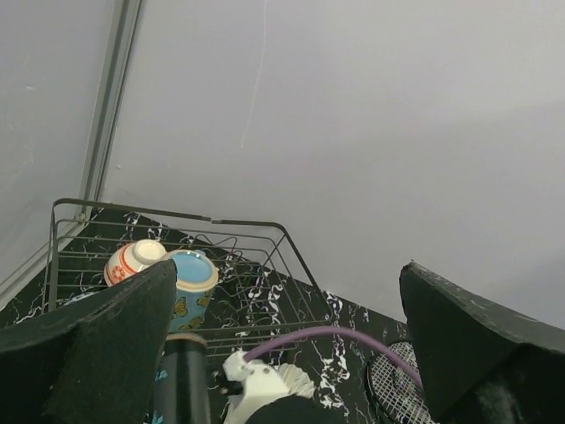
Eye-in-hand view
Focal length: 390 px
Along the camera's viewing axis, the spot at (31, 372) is 7 cm out.
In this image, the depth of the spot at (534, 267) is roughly 77 cm.
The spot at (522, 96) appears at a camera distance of 61 cm.
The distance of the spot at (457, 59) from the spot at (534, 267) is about 46 cm.
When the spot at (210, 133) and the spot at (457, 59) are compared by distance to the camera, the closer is the spot at (457, 59).
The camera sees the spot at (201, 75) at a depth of 66 cm.
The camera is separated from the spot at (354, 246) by 79 cm.
